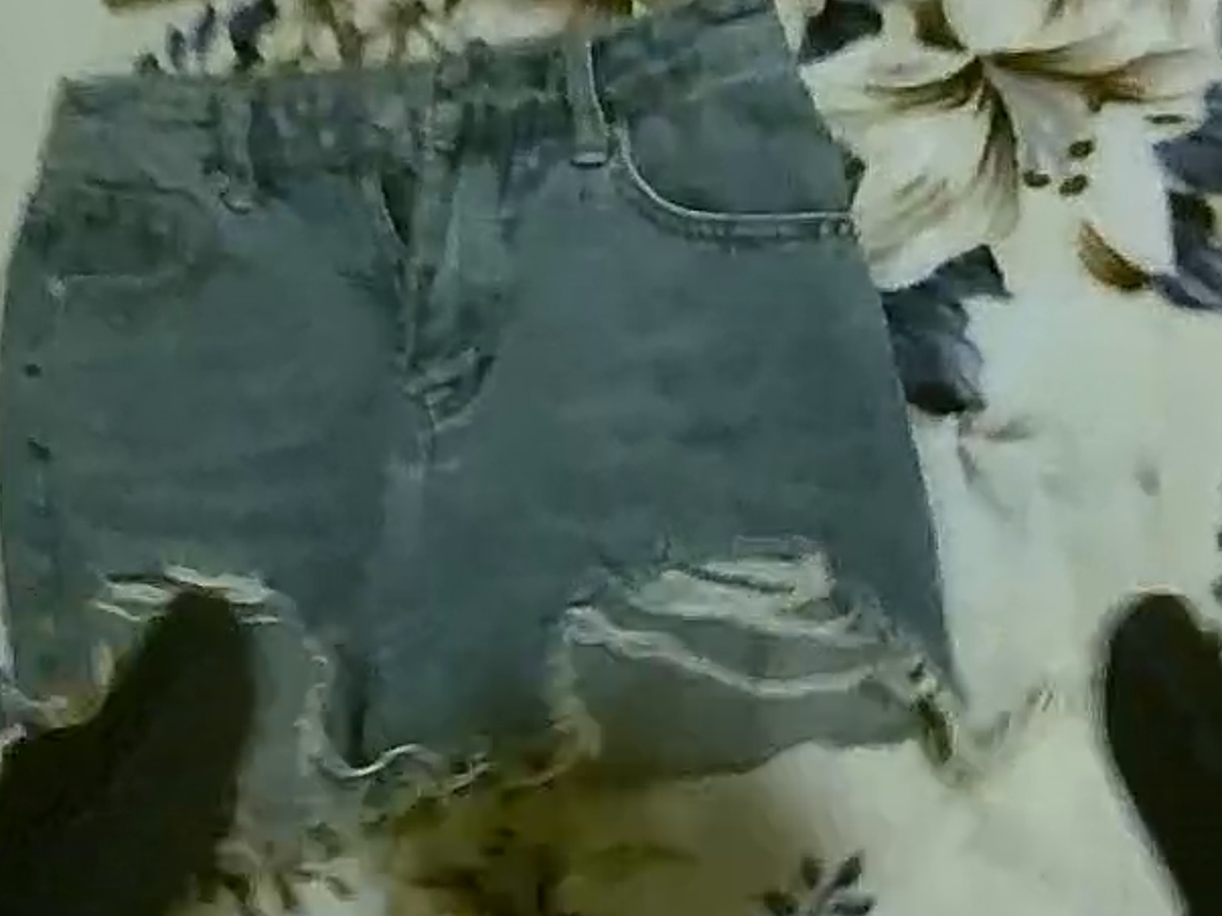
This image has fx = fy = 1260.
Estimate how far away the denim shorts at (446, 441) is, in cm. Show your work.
Physical size ≈ 30.8 cm
Endpoints: (384, 63), (501, 767)
Size in the image = sqrt((501 - 384)^2 + (767 - 63)^2) = 714 px
Distance = focal length * physical size / size in the image = 1260 * 30.8 / 714 = 54.4 cm
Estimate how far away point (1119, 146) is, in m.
0.46
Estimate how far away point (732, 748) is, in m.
0.49
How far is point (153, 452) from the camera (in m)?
0.55
